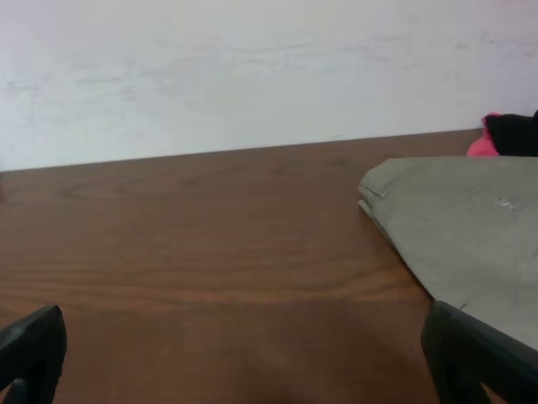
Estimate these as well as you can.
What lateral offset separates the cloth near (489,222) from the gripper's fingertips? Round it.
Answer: Right 22 cm.
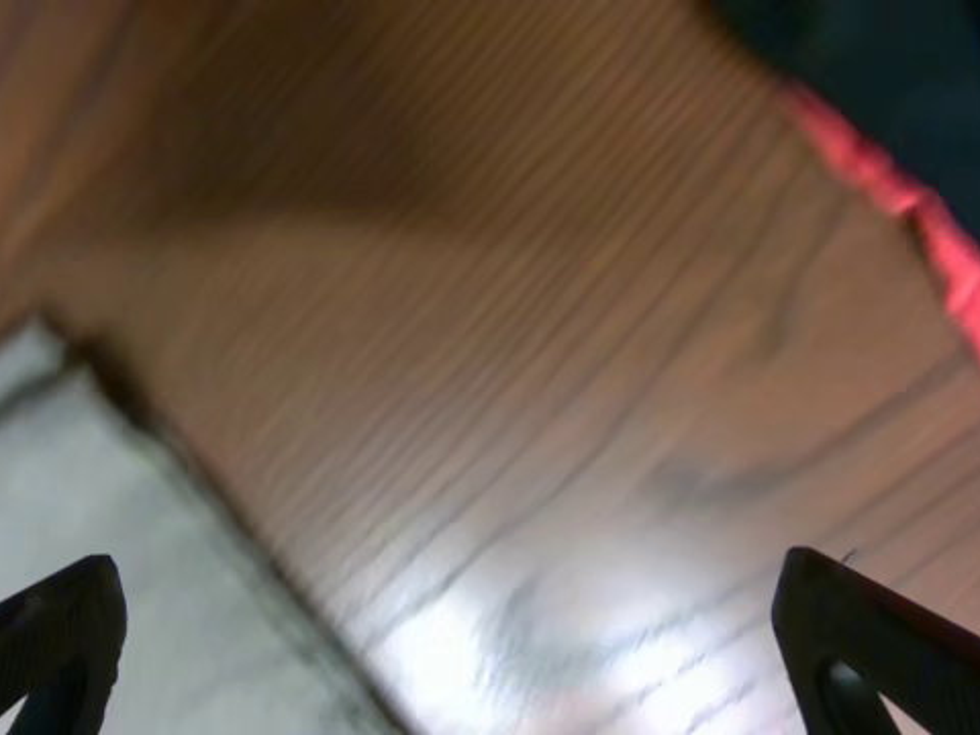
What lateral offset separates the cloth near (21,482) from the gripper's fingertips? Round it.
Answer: Left 13 cm.
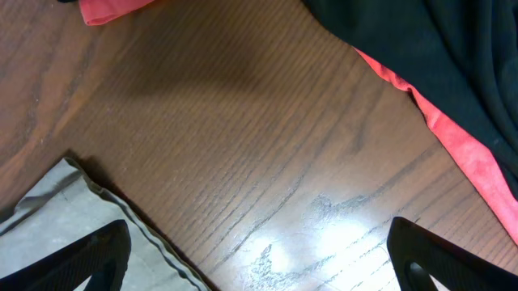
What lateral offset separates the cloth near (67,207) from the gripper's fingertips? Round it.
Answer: Left 15 cm.
